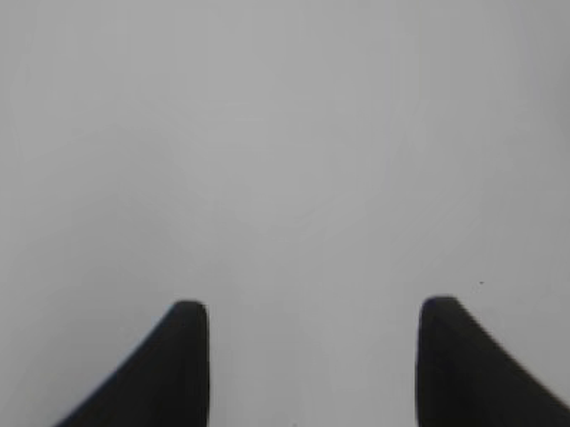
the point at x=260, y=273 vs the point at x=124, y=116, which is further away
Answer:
The point at x=124, y=116.
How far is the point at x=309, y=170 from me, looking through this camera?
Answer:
44.6 cm.
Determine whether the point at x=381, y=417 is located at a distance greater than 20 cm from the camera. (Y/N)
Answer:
Y.
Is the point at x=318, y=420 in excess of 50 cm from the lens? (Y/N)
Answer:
N.
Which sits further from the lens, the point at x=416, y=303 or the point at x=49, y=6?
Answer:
The point at x=49, y=6.
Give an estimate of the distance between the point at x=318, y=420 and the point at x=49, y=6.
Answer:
36.8 cm.
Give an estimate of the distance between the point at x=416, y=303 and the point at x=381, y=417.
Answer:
6.8 cm.
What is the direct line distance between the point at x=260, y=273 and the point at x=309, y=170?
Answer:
8.3 cm.
